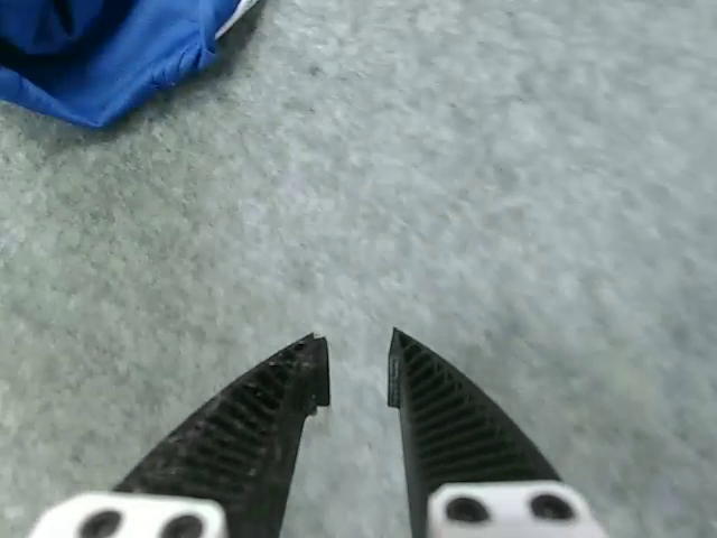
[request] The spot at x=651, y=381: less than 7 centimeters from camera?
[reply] no
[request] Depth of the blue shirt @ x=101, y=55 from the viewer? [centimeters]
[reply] Somewhere near 18.2 centimeters.
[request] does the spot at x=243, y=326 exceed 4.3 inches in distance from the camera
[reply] yes
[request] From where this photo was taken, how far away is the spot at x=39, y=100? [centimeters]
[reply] Its depth is about 17.6 centimeters.
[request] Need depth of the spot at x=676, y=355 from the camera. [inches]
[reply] About 6.8 inches from the camera.
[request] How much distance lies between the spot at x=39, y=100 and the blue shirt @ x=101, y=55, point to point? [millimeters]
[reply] About 26 millimeters apart.
